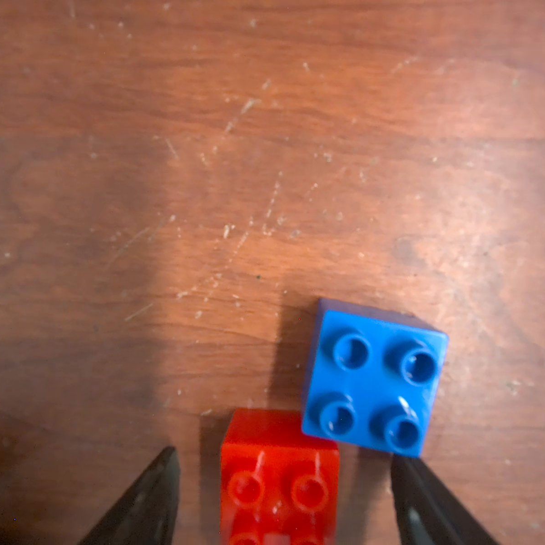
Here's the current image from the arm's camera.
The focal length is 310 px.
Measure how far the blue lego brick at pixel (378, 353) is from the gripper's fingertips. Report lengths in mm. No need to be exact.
43mm

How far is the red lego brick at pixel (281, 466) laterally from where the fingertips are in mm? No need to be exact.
2mm left

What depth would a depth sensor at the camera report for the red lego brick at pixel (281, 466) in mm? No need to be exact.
83mm

